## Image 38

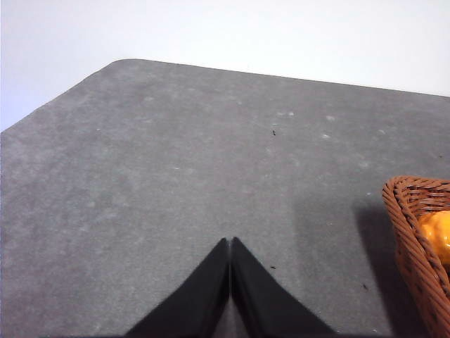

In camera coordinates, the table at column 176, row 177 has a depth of 36 cm.
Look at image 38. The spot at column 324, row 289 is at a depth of 26 cm.
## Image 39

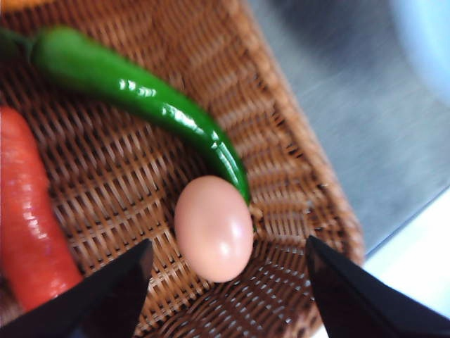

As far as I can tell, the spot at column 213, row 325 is 19 cm from the camera.
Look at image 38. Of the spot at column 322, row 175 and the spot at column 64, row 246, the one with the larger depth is the spot at column 322, row 175.
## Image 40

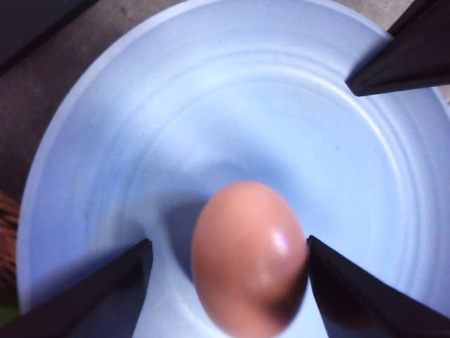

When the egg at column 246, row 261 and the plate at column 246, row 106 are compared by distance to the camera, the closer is the egg.
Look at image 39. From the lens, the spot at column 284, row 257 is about 21 cm away.
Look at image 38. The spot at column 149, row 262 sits 26 cm from the camera.
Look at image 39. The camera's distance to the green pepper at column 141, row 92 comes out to 17 cm.
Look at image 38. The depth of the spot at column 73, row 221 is 29 cm.
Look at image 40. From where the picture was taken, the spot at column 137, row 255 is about 11 cm away.
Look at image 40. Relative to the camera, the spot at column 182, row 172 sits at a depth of 15 cm.
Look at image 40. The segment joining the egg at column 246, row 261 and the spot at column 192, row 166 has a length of 6 cm.
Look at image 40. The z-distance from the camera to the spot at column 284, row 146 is 16 cm.
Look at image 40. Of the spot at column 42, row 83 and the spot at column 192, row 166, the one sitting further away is the spot at column 42, row 83.
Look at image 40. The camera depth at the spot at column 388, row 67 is 14 cm.
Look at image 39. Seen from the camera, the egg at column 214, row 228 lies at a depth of 17 cm.
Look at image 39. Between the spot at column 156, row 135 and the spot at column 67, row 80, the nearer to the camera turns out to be the spot at column 67, row 80.
